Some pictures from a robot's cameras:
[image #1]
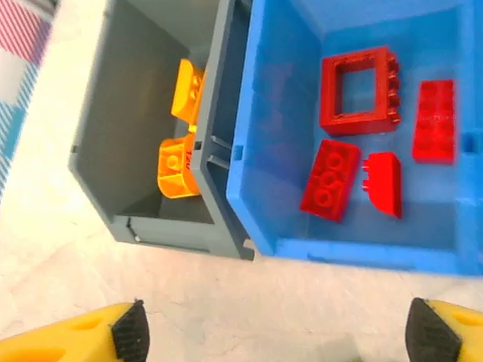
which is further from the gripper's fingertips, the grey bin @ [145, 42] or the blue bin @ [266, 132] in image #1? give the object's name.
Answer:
the grey bin
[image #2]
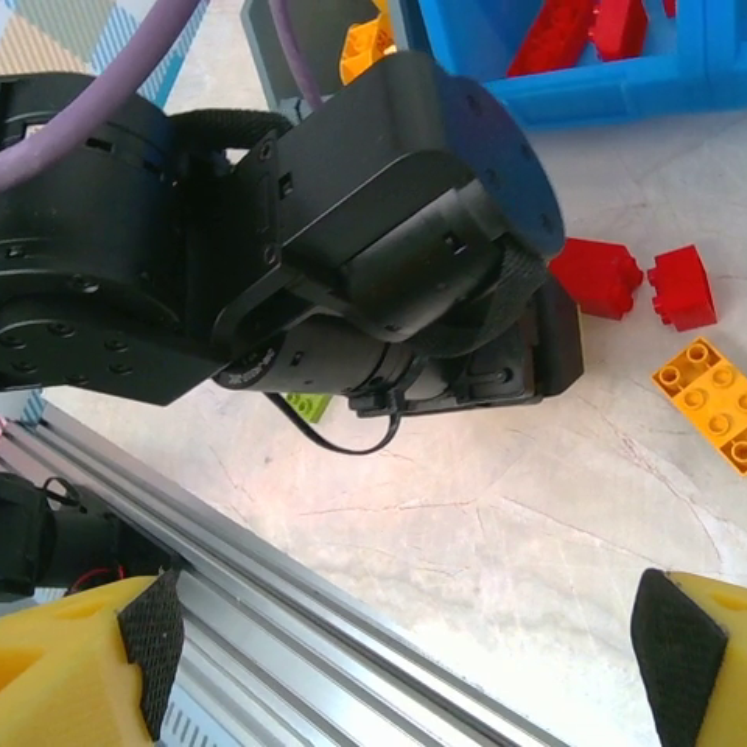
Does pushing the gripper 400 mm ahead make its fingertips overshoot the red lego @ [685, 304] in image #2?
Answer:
yes
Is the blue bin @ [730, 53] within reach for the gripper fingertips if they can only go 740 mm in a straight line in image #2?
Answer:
yes
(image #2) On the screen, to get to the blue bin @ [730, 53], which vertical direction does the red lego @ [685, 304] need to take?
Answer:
up
